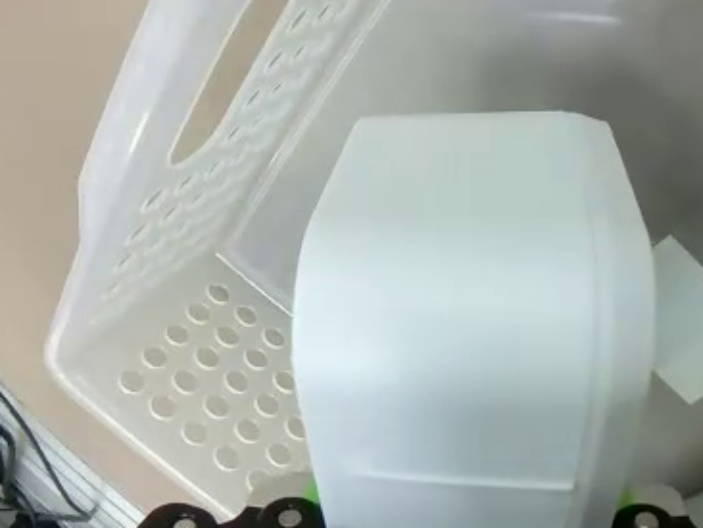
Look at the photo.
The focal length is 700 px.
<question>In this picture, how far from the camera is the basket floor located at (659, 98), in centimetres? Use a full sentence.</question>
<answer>Measured from the camera, the basket floor located at (659, 98) is 15.9 cm away.</answer>
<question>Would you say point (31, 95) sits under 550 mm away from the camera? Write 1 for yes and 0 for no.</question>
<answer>1</answer>
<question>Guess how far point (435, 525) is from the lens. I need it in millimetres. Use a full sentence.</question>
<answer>The camera is separated from point (435, 525) by 101 mm.</answer>
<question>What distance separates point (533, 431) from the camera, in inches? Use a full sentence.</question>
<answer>Point (533, 431) appears at a camera distance of 3.5 in.</answer>
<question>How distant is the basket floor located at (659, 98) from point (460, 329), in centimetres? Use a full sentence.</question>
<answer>A string stretched from point (460, 329) to the basket floor located at (659, 98) would measure 10.9 cm.</answer>
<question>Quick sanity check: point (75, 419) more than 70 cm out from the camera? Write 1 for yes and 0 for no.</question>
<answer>0</answer>
